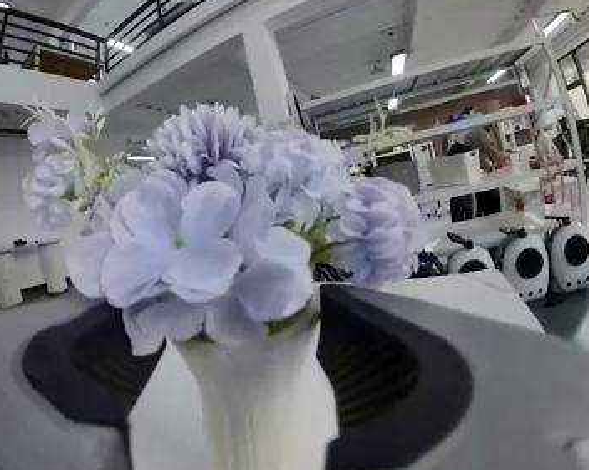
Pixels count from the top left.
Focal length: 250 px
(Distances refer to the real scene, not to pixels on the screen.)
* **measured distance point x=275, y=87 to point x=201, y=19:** 0.99 metres
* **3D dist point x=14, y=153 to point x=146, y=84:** 2.44 metres
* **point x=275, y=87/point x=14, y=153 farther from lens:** point x=14, y=153
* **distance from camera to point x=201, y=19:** 1.56 metres
